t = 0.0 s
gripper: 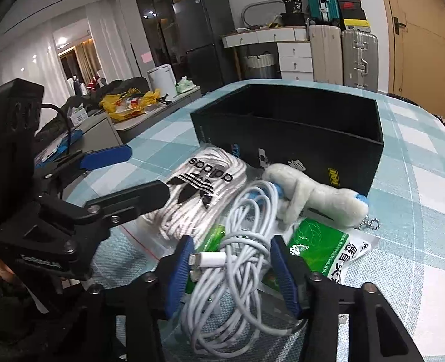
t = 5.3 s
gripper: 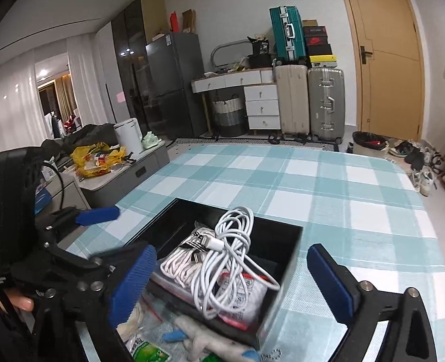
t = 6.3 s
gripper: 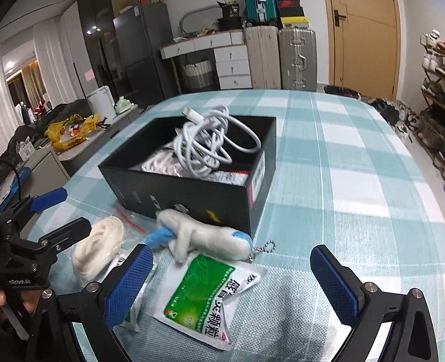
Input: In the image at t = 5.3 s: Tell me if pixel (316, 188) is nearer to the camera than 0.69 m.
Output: yes
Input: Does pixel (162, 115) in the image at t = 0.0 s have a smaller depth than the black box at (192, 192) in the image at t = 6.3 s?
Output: no
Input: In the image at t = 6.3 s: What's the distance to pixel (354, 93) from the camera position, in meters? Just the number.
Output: 1.014
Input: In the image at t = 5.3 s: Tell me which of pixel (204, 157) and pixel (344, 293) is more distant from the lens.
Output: pixel (204, 157)
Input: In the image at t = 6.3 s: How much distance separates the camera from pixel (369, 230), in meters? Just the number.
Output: 0.158
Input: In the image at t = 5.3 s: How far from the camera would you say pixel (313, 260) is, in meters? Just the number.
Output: 0.097
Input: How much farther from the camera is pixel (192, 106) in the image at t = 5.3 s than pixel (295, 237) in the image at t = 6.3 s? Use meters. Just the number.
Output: 2.186
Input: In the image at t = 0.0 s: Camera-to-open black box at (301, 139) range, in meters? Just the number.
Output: 0.131
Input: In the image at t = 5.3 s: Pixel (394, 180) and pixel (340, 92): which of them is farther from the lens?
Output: pixel (340, 92)
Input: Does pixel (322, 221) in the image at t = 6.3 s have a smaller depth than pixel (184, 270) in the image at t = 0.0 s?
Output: no
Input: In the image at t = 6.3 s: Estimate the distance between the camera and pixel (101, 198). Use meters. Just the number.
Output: 0.281
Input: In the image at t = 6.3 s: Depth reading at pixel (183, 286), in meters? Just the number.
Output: 0.149
